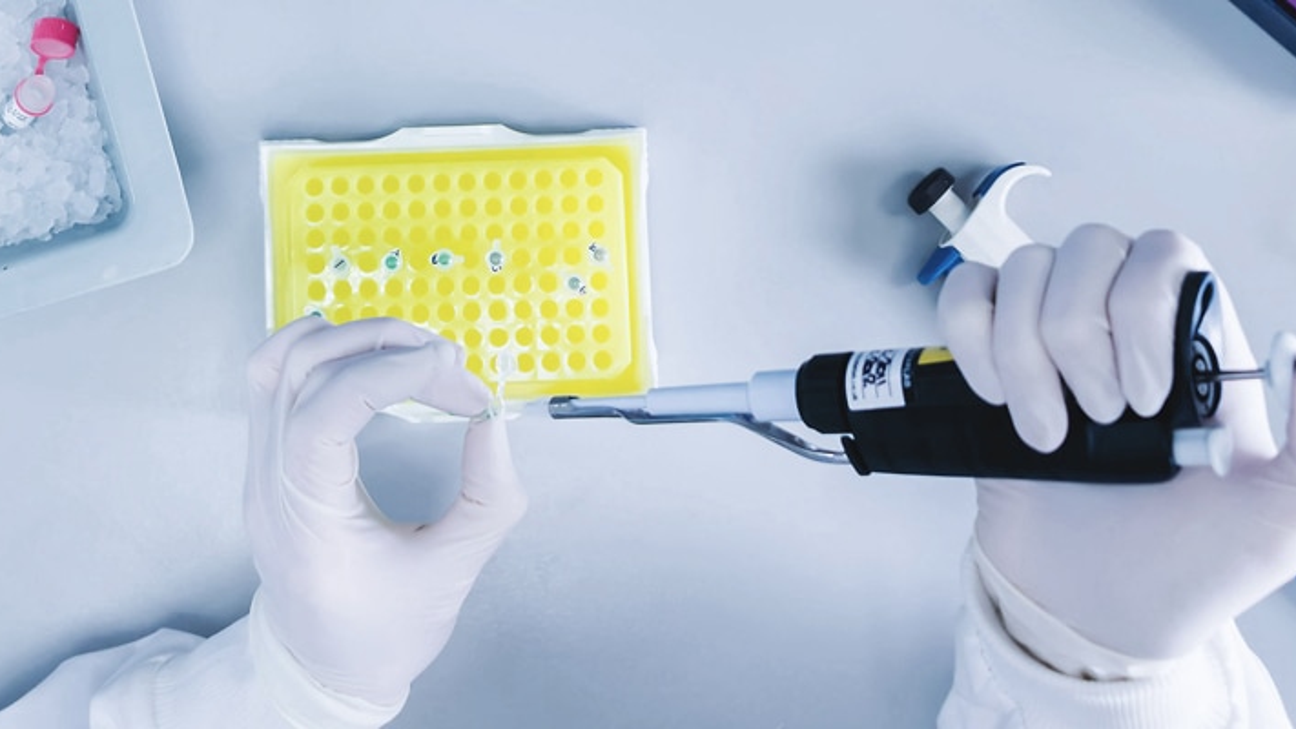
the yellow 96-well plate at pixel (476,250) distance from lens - 52 cm.
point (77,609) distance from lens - 55 cm.
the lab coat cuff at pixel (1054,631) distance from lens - 45 cm.
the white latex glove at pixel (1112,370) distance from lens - 38 cm.
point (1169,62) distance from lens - 54 cm.
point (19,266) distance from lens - 50 cm.
